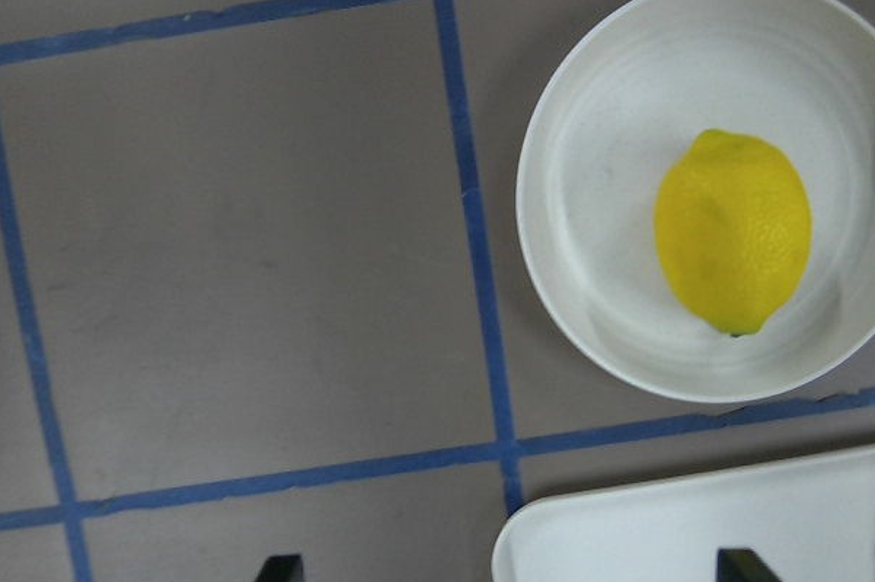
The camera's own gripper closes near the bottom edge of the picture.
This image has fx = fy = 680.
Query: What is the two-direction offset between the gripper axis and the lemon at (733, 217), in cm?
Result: right: 10.2 centimetres, up: 8.9 centimetres
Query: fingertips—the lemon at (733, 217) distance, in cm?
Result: 18.8 centimetres
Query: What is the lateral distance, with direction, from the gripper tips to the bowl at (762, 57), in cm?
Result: right: 13.5 centimetres
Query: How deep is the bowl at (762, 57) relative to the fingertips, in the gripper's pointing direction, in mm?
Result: 188 millimetres
